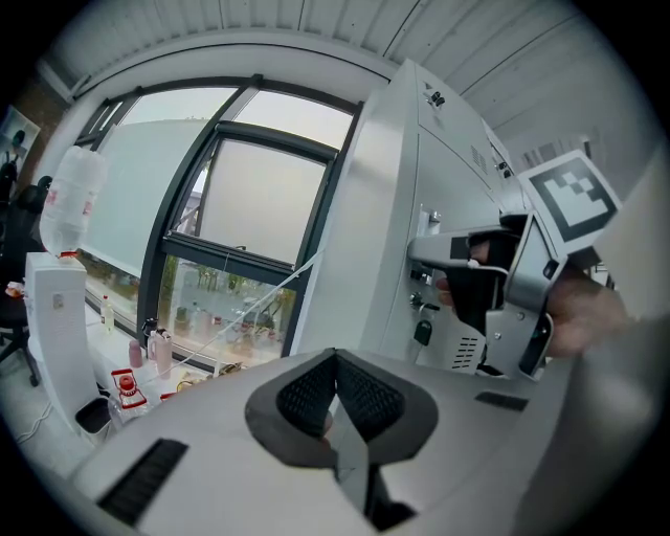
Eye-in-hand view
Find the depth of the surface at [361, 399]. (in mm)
77
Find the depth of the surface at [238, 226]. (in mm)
911
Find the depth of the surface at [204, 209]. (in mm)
856
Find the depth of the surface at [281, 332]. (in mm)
983
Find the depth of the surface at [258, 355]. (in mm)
969
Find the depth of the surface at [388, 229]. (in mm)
183
